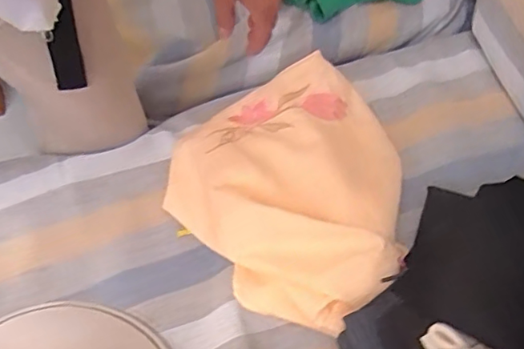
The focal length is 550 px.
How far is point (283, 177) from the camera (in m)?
0.633
